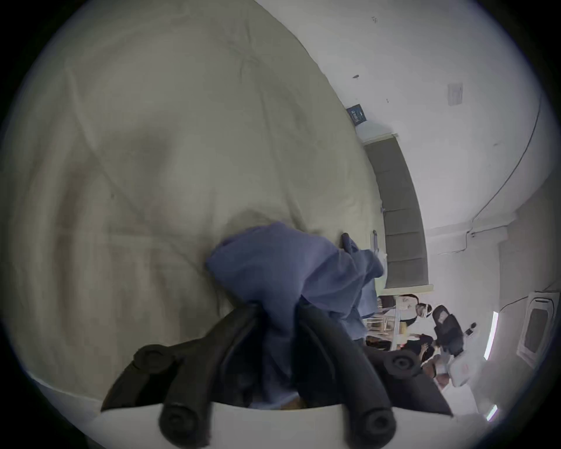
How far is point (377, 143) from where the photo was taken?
3.624 ft

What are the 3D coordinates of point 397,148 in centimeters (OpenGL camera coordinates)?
(90.9, 60.1, -99.5)

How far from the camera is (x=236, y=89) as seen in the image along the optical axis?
133 mm

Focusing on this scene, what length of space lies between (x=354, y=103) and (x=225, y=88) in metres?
1.214

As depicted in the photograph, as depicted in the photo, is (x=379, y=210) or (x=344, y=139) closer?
(x=344, y=139)

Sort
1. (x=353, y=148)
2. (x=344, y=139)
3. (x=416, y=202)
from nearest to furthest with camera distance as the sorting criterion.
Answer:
(x=344, y=139)
(x=353, y=148)
(x=416, y=202)

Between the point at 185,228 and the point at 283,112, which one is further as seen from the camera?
the point at 283,112

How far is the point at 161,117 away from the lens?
0.256 feet

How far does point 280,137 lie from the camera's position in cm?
18.9

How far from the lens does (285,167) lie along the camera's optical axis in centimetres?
19.2

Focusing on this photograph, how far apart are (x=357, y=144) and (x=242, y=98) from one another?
3.083ft

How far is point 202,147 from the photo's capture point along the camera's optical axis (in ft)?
0.345

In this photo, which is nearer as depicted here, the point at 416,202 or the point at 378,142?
the point at 416,202

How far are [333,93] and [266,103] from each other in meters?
0.878

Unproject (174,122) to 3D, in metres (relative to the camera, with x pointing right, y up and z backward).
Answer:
(-0.075, 0.073, -0.086)

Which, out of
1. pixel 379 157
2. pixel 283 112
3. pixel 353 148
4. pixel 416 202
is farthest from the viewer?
pixel 379 157

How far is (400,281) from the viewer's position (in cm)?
77.8

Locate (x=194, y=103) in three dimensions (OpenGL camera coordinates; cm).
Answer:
(-7.0, 9.8, -9.7)

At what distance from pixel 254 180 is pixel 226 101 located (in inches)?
3.33

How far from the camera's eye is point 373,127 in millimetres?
1070

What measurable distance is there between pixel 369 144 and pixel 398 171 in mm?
357

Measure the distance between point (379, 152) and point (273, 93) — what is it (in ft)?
4.074

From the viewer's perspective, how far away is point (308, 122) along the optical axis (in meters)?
0.275
